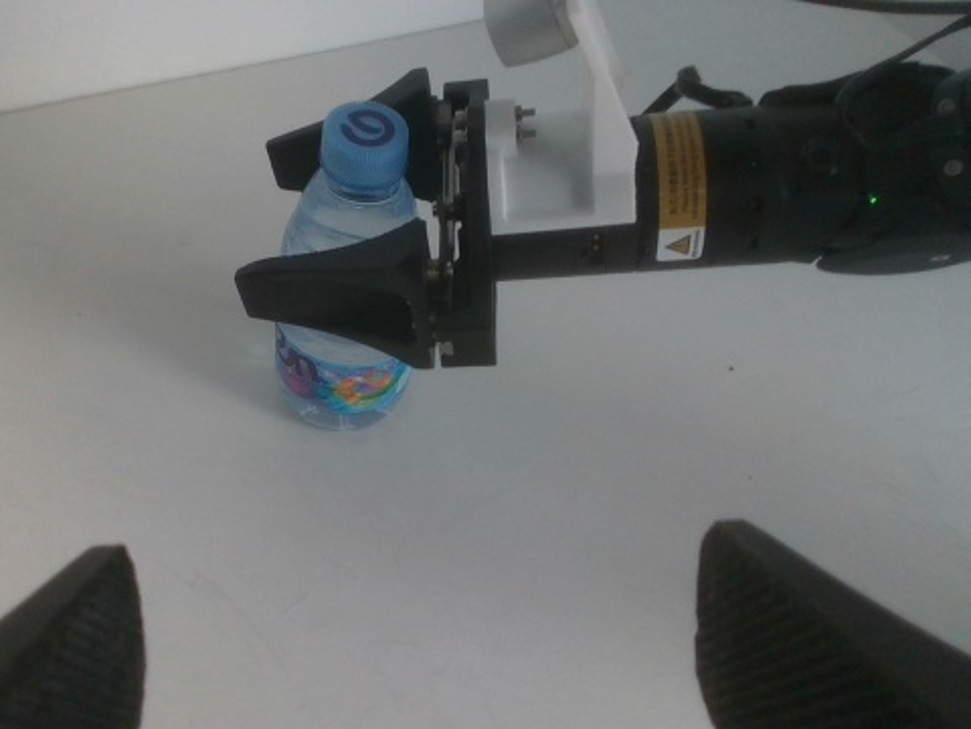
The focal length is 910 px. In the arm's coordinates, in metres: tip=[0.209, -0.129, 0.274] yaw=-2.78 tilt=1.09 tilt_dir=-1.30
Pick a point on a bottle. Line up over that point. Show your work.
Bottle: pixel (350, 217)
Spot straight below the gripper: below the image
Error right in the image ≈ -0.002 m
Error up in the image ≈ 0.212 m
Image right, in the arm's axes = (cos(yaw), sin(yaw)) = (cos(-2.78), sin(-2.78)) = (-0.935, -0.354)
Image up, in the arm's axes = (-sin(yaw), cos(yaw)) = (0.354, -0.935)
Move = error right × image right + error up × image up = -0.002 × (-0.935, -0.354) + 0.212 × (0.354, -0.935) = (0.077, -0.198) m
New position = tip + move = (0.209, -0.129) + (0.077, -0.198) = (0.286, -0.327) m
Length of the move = √(0.077² + (-0.198)²) = 0.212 m
Lined up already (within 0.02 m)? 0.212 ≥ 0.02, so no
